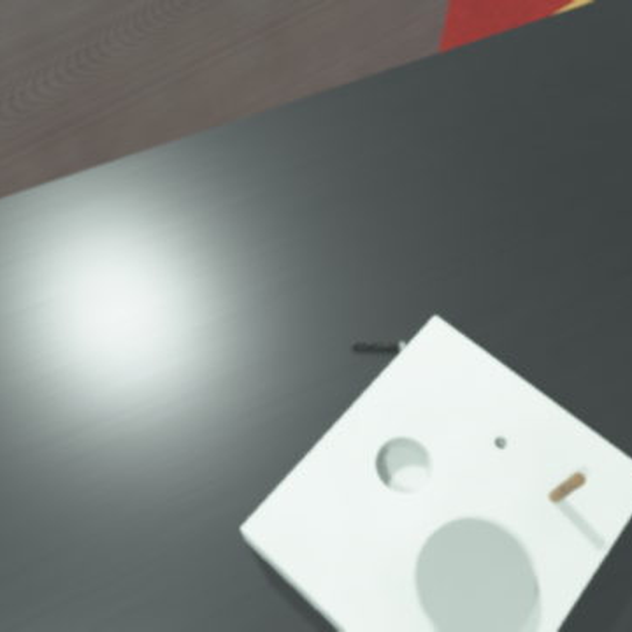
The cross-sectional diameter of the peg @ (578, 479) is 0.5 centimetres.
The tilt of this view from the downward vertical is 28°.
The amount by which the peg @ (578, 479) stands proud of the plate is 2.7 centimetres.
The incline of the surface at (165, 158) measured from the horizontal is 0°.
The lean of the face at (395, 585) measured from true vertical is 90°.
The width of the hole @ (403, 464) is 2.3 centimetres.
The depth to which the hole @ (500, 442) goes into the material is 0.8 centimetres.
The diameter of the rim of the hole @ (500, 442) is 0.5 centimetres.
